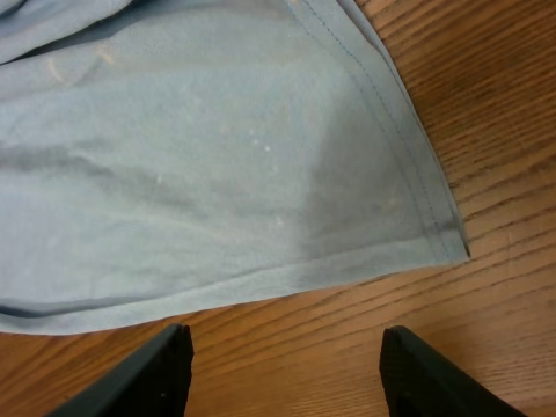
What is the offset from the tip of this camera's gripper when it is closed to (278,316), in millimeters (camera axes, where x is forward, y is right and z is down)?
(144, -1, 34)

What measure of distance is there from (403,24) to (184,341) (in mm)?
144

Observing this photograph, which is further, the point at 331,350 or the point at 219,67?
the point at 331,350

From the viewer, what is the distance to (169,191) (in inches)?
8.43

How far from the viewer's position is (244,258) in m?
0.223

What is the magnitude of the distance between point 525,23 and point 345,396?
0.778 ft

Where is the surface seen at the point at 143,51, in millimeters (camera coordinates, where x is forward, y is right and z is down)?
(181, -65, -76)

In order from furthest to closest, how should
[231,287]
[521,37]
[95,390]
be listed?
[231,287] → [521,37] → [95,390]

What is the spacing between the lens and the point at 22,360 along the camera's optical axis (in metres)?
0.333

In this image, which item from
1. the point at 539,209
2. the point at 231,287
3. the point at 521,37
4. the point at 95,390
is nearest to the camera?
the point at 95,390

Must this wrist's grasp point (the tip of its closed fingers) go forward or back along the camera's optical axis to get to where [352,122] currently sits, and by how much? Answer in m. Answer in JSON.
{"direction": "forward", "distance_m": 0.078}

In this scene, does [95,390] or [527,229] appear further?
[527,229]

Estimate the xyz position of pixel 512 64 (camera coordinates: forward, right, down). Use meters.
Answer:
(0.149, 0.095, -0.059)

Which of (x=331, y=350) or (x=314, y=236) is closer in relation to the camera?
(x=314, y=236)

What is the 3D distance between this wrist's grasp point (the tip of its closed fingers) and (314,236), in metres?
0.114

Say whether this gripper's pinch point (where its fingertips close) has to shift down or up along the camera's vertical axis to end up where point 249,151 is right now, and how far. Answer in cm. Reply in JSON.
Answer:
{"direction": "up", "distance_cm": 6.4}

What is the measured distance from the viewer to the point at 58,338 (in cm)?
30.5

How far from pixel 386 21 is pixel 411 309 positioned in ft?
0.497

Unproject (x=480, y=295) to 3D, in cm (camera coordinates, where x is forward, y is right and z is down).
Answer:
(19.9, 10.9, 4.7)

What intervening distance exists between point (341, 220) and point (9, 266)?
0.247m

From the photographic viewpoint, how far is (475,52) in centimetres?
15.0

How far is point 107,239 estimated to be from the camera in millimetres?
242

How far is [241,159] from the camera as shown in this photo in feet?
0.639

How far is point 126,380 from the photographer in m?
0.064

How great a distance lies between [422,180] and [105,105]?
0.166 meters

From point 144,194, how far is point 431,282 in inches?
6.65

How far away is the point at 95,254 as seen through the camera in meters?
0.250
